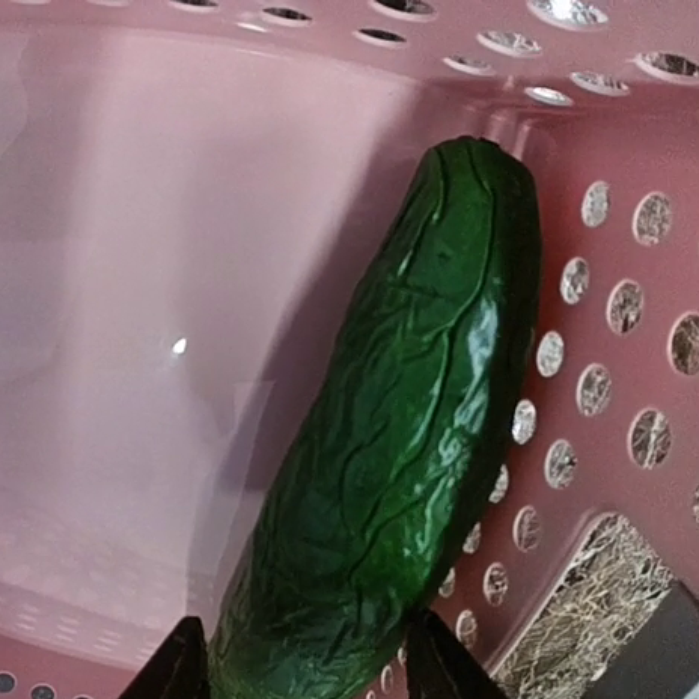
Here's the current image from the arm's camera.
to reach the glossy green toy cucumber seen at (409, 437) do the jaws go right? Yes.
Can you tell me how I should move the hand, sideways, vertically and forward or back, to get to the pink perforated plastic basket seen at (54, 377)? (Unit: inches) 2.3 inches to the left, 1.5 inches up, 1.5 inches forward.
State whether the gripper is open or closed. Open, with its fingers apart
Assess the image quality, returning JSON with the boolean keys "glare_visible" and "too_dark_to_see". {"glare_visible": true, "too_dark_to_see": false}
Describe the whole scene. A glossy, wrinkled dark green cucumber-shaped object lies in a pink plastic basket with round holes in its sides. Two dark gripper fingertips reach in from the bottom edge, on either side of the object's lower end. A mottled, straw-like surface shows through the holes and a larger opening at the lower right.
